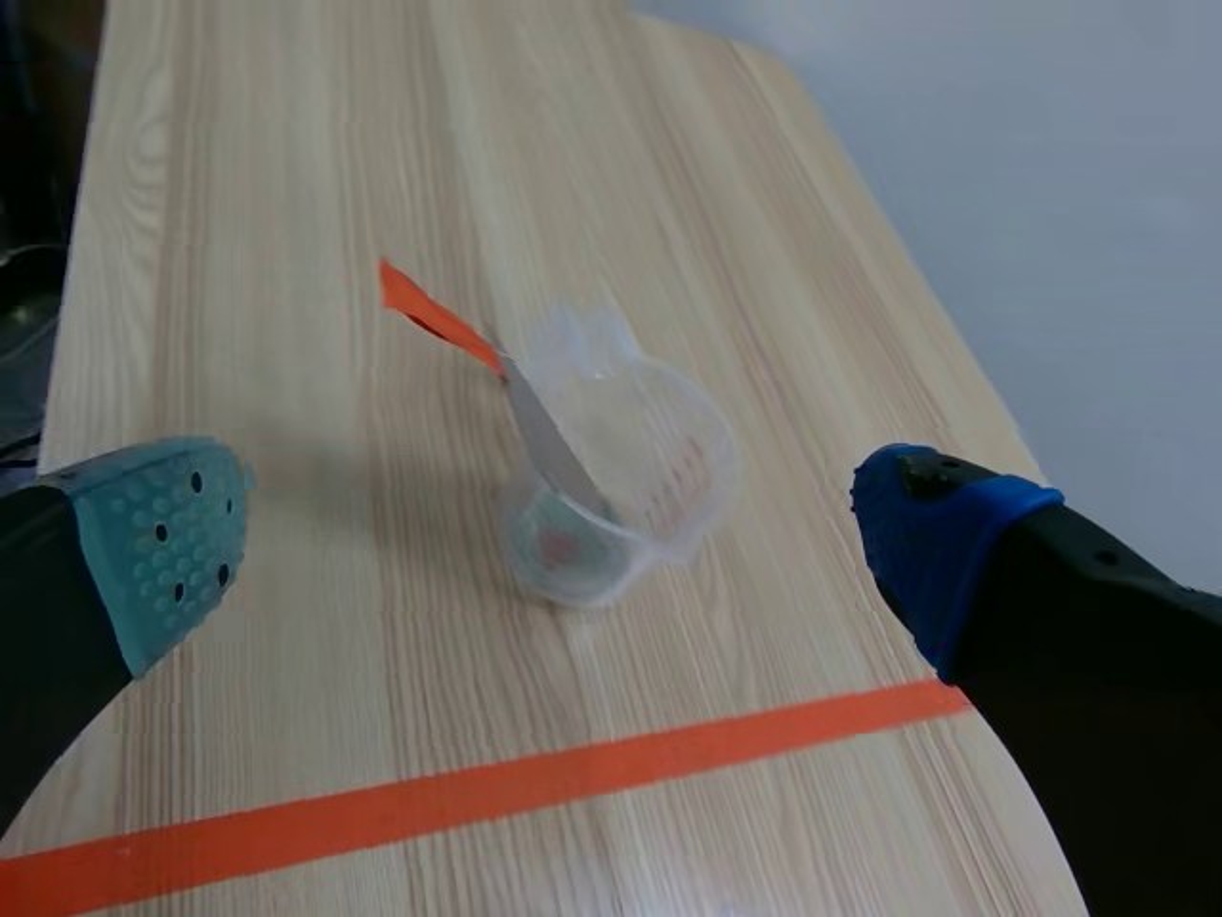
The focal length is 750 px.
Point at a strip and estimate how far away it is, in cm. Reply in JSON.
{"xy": [176, 858], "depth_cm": 24.0}
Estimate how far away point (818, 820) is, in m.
0.332
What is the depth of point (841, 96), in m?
0.823
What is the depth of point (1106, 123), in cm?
74.7
